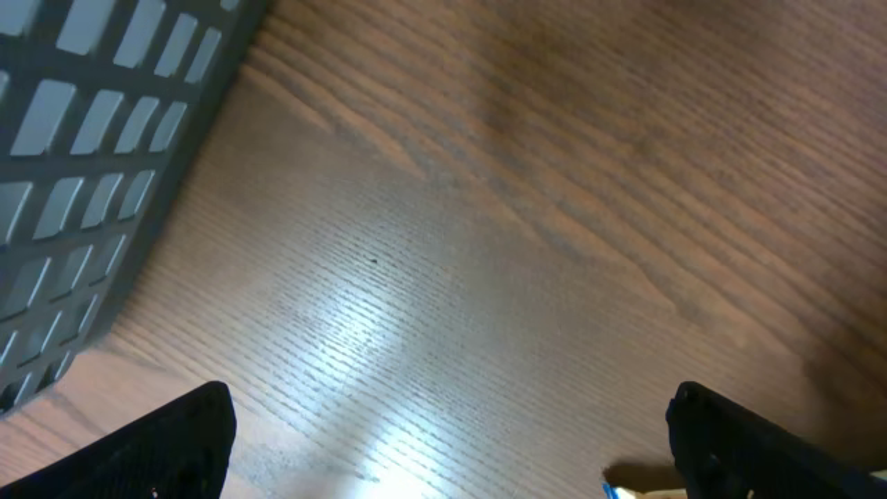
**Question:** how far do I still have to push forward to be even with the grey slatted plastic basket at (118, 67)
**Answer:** 0.09 meters

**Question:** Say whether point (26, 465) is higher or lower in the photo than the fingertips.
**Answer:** Lower

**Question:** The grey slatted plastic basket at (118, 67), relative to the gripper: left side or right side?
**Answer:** Left

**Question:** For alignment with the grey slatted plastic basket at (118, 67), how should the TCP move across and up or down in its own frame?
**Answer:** Left: 0.11 meters / up: 0.06 meters

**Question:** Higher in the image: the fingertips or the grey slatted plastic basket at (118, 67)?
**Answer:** The grey slatted plastic basket at (118, 67)

